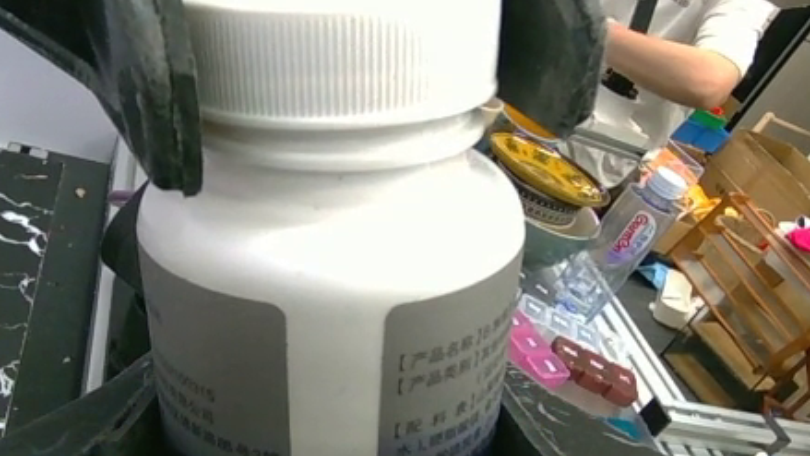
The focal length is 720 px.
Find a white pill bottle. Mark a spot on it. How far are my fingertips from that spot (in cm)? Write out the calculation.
Where the fingertips would meet: at (327, 351), depth ≈ 14.9 cm
White pill bottle: at (331, 288), depth ≈ 7.5 cm
Forward = object depth − fingertip depth = 7.5 − 14.9 = -7.4 cm
Right of the fingertips ≈ 0.1 cm
Down from the fingertips ≈ -1.6 cm
Straight-line distance = √(forward² + right² + down²) = √((-7.4)² + 0.1² + (-1.6)²) = 7.6 cm
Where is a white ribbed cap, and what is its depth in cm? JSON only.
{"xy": [299, 47], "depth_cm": 6.9}
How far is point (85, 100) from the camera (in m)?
0.687
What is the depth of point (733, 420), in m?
0.690
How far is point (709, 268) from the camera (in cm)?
260.6
